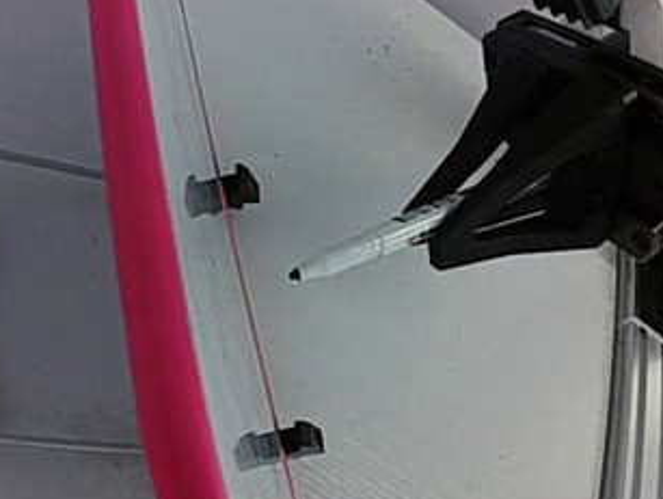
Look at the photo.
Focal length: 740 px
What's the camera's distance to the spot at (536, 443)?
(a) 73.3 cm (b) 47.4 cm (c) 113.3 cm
b
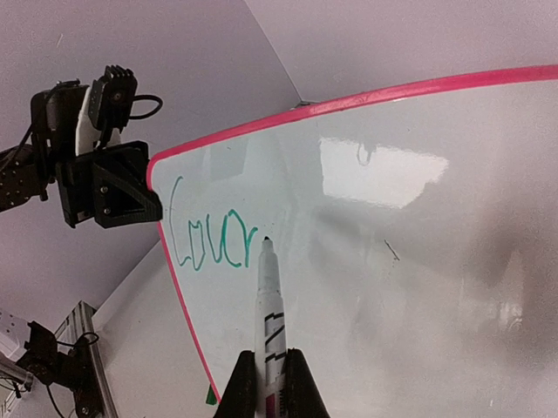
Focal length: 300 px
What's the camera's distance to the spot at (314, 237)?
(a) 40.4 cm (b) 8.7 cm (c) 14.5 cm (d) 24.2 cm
c
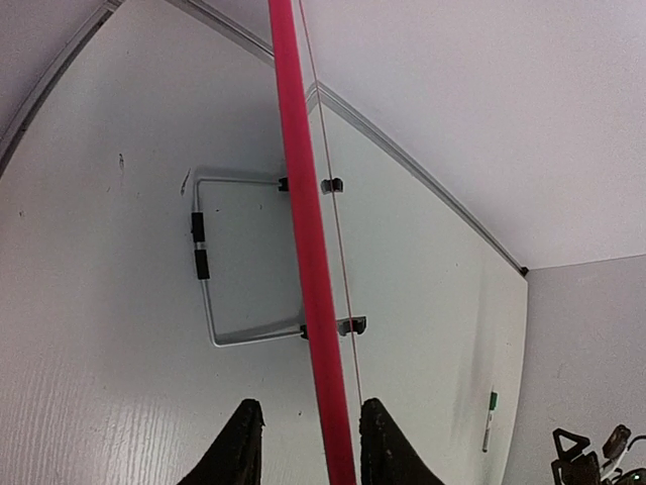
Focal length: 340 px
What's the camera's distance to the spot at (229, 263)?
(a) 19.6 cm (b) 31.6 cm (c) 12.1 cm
b
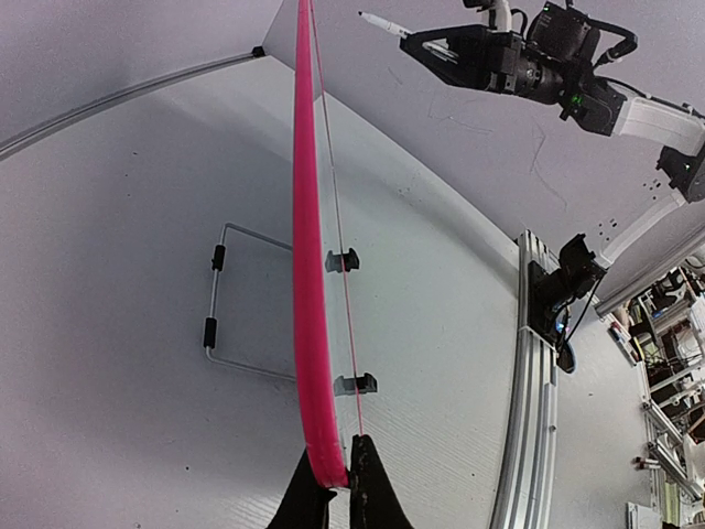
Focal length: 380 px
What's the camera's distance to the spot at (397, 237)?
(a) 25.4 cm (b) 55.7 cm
b
